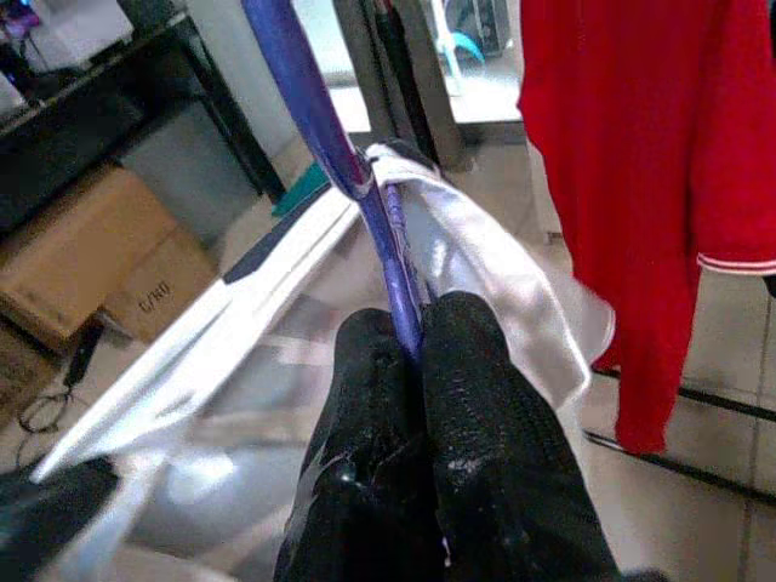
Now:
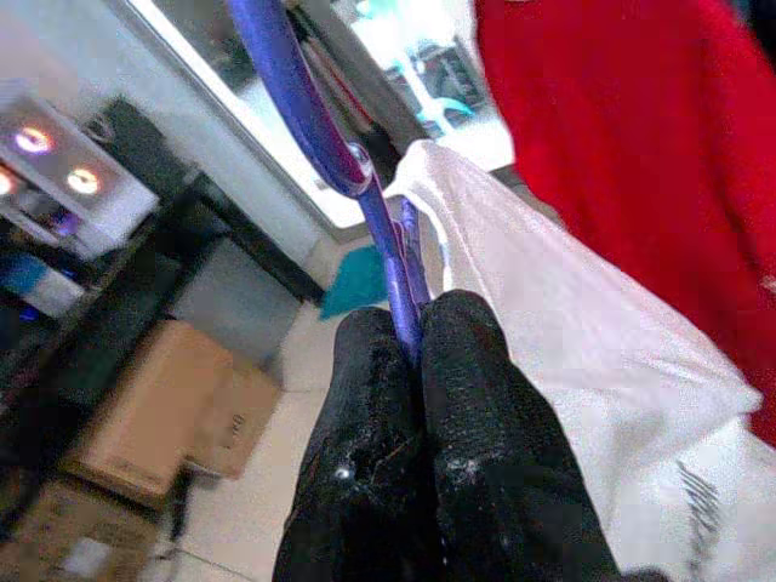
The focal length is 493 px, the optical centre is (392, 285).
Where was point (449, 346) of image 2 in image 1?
on the gripper
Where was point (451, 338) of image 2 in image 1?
on the gripper
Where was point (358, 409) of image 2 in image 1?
on the gripper
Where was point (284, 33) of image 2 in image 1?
on the gripper
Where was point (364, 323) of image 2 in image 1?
on the gripper
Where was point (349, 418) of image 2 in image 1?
on the gripper
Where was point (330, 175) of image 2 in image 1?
on the gripper
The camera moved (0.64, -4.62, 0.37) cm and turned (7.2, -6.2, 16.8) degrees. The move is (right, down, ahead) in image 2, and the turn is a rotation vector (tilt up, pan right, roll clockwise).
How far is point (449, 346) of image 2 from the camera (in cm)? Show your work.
In image 1: it moves with the camera, so can't triangulate
Depth ~ 7.2 cm
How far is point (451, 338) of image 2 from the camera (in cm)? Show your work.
In image 1: it moves with the camera, so can't triangulate
Depth ~ 7.3 cm
